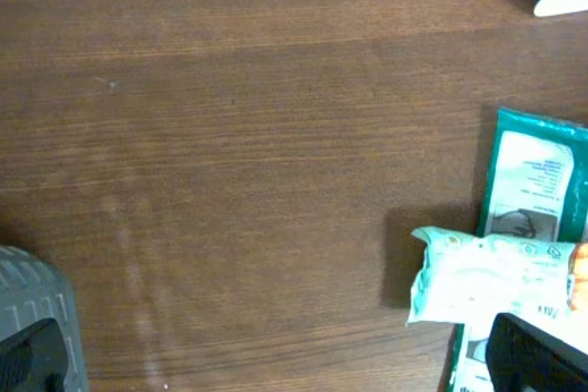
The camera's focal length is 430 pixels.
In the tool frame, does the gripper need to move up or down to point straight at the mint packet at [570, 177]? Down.
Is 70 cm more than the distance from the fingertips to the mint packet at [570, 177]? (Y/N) Y.
